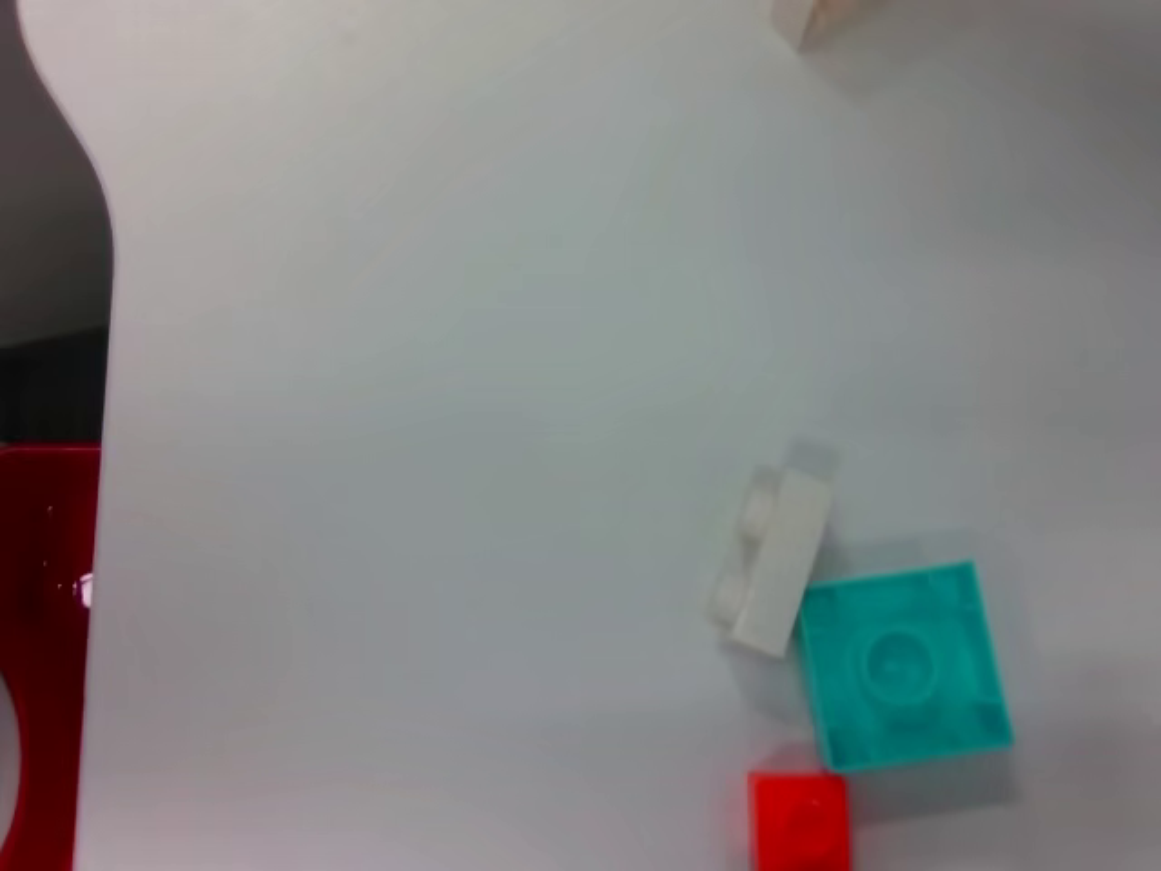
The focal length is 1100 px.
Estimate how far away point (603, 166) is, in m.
0.219
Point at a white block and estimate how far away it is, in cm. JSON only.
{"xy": [773, 559], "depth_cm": 19.1}
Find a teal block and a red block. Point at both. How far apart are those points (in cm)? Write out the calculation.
Teal block: at (902, 663), depth ~ 19.1 cm
Red block: at (800, 819), depth ~ 18.7 cm
Offset in the image plane ~ 3.1 cm
Depth offset = 19.1 - 18.7 = 0.4 cm
Distance = sqrt(offset in the image plane**2 + depth offset**2) = sqrt(3.1**2 + 0.4**2) = 3.1 cm
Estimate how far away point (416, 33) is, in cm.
22.4
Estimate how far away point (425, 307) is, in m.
0.213
